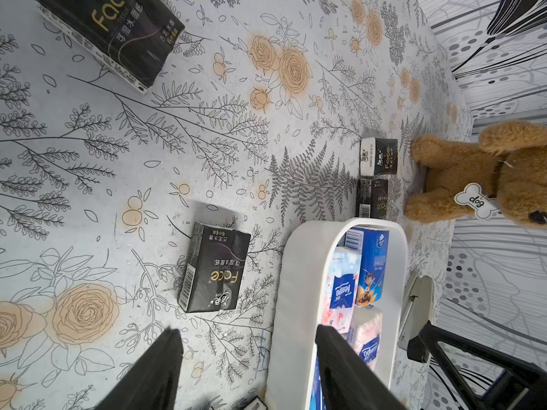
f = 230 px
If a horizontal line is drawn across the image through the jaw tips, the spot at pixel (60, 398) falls below it.
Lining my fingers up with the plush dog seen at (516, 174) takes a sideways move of 37.0 cm right.
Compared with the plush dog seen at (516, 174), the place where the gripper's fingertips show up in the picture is lower.
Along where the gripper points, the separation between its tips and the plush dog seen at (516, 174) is 23.5 cm.
